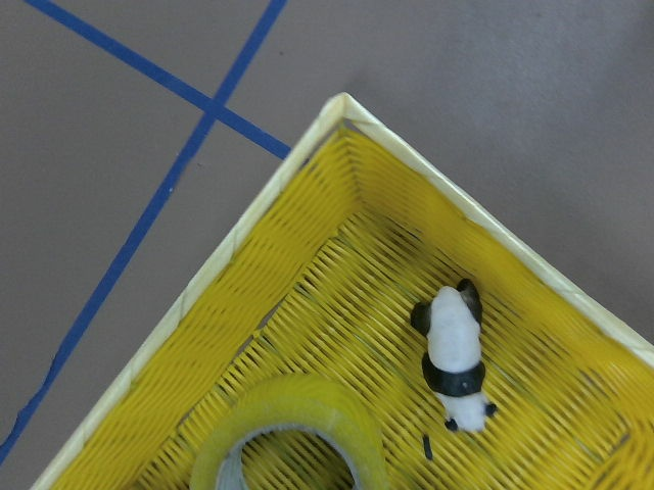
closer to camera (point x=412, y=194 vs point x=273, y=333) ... point x=412, y=194
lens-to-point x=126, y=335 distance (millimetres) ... 332
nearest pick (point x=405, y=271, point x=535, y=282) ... point x=535, y=282
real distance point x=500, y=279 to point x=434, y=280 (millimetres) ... 45
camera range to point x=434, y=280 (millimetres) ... 307
